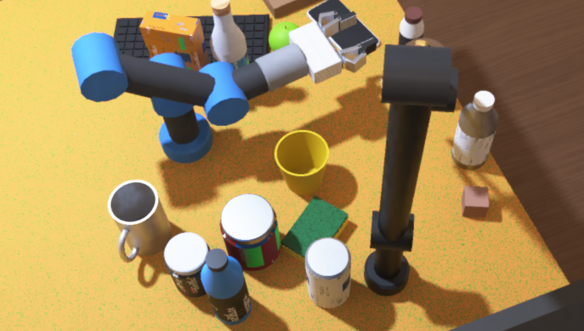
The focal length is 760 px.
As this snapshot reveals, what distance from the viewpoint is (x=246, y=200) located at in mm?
1159

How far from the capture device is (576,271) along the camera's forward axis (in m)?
2.006

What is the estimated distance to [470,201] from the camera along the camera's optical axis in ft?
3.997

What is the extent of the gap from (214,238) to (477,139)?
0.451m

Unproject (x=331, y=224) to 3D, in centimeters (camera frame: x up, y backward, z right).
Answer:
(-9.4, -122.0, 6.4)

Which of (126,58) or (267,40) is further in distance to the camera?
(267,40)

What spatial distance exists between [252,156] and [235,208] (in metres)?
0.194

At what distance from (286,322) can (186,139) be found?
1.168 ft

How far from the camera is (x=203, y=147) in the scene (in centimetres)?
131.0

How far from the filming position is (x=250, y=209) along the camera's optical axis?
1.150m

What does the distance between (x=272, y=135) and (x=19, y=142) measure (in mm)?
458

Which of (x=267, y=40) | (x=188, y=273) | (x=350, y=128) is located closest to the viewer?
(x=188, y=273)

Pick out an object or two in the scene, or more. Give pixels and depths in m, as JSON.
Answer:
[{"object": "mug", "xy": [134, 208], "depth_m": 1.246}, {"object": "sponge", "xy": [314, 227], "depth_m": 1.218}, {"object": "bottle", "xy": [226, 288], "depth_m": 1.058}, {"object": "jar", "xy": [187, 263], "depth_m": 1.120}]

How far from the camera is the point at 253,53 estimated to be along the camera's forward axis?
4.680 ft

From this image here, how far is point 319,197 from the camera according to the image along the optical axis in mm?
1247

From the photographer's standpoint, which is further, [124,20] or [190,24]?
[124,20]

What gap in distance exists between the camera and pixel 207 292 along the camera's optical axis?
3.538 ft

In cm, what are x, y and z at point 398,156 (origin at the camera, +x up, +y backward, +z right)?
(0.9, -79.4, 11.0)
